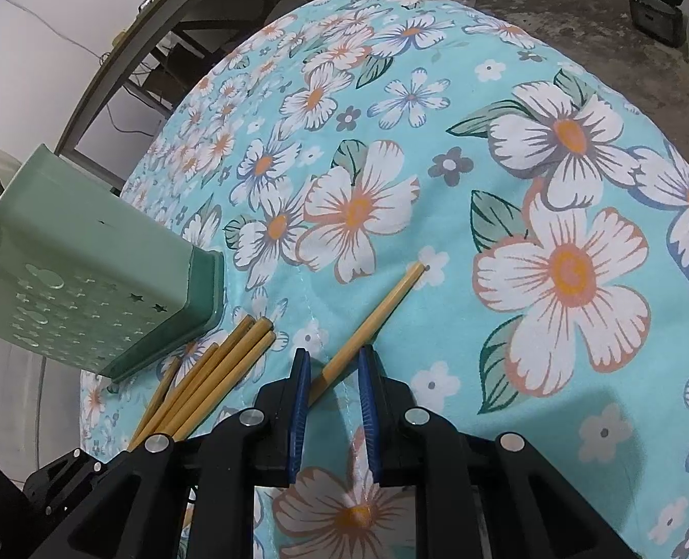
the spot at (310,317) vs the spot at (139,67) closest = The spot at (310,317).
line length the spot at (362,100) to the spot at (96,315) = 20.6 cm.
true distance the spot at (183,202) to the spot at (139,67) = 157.1 cm.
